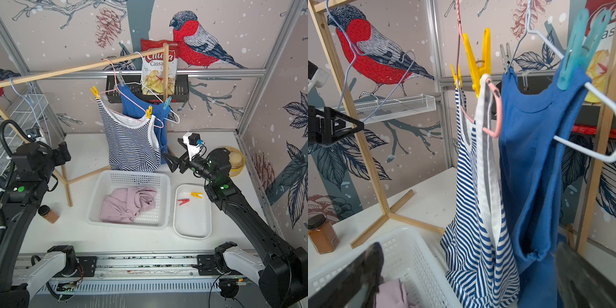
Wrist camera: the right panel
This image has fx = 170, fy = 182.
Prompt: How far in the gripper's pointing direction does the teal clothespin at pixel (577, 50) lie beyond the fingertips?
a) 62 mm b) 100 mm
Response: b

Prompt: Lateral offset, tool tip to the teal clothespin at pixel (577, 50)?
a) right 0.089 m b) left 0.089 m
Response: a

